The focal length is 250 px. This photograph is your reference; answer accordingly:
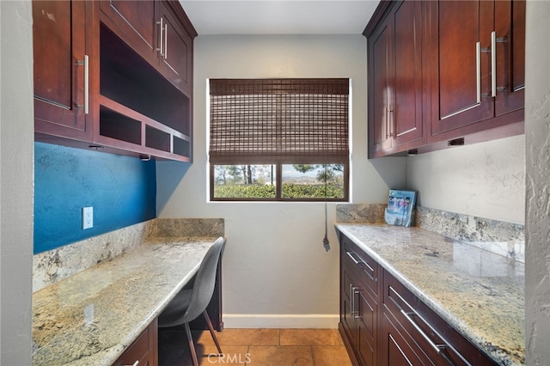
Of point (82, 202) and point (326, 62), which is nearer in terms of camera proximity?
point (82, 202)

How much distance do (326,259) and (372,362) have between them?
87 cm

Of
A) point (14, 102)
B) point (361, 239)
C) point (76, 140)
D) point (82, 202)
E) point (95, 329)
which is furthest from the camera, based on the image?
point (361, 239)

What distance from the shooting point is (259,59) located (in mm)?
2186

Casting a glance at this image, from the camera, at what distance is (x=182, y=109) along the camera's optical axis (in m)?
2.09

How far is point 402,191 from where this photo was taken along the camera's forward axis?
208cm

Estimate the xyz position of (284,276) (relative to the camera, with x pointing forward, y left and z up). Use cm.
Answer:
(219, -9, -82)

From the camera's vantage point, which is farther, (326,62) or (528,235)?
(326,62)

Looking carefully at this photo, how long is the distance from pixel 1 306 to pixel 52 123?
71 centimetres

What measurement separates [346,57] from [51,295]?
2509 millimetres

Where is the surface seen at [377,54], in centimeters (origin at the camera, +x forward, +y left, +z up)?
(197, -82, 102)

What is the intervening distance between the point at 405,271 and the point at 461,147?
1.04 m

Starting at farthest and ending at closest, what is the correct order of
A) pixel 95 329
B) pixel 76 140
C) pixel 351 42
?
pixel 351 42
pixel 76 140
pixel 95 329

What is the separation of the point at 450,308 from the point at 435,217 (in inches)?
48.1

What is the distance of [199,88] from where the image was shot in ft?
7.16

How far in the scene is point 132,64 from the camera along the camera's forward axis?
1460 mm

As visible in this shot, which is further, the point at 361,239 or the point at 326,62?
the point at 326,62

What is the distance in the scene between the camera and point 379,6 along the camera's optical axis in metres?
1.80

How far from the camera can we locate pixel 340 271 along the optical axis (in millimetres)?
2156

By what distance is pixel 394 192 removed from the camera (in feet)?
6.99

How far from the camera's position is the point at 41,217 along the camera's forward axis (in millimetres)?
1116

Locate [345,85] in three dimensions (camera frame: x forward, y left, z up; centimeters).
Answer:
(221, -62, 87)

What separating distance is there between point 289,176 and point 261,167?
0.89 ft
